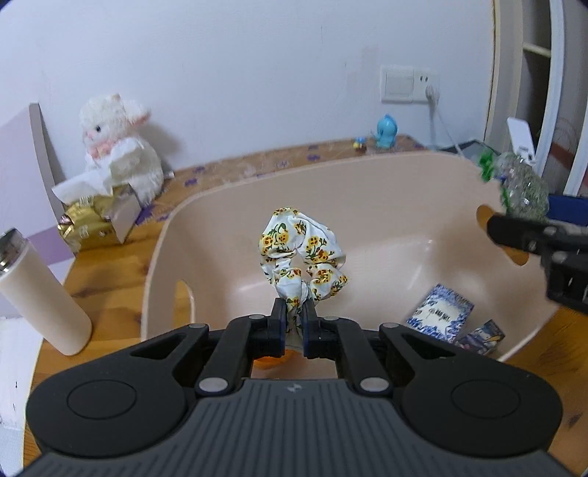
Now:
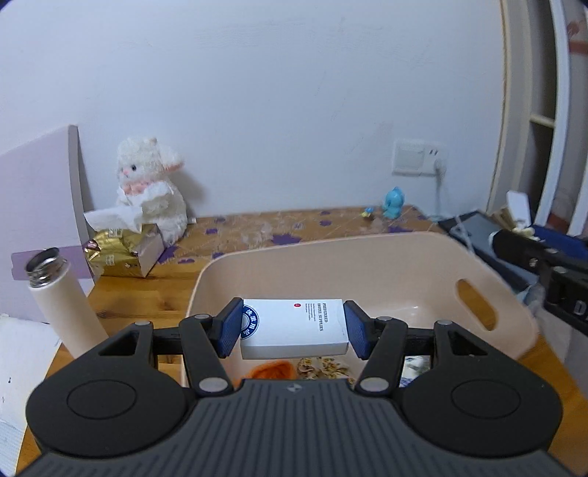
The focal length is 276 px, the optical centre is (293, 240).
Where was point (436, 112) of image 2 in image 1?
[423, 37]
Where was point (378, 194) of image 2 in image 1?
[368, 125]
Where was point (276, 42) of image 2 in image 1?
out of view
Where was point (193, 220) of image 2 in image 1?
[170, 175]
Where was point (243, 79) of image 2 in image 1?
[207, 17]
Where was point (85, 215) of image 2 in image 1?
[53, 189]
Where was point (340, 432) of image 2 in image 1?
on the gripper
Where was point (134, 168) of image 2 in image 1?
[99, 129]
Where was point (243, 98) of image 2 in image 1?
[209, 37]
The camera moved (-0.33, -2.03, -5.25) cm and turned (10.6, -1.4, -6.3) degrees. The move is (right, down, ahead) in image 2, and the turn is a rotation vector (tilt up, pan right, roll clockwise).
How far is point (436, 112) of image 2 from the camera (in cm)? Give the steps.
Same point in image 1: (423, 37)
Lens distortion: too large to triangulate
Depth by eye ≈ 57.8 cm
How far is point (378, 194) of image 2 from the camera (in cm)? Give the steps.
Same point in image 1: (368, 125)
Lens distortion: too large to triangulate
Depth by eye ≈ 67.5 cm
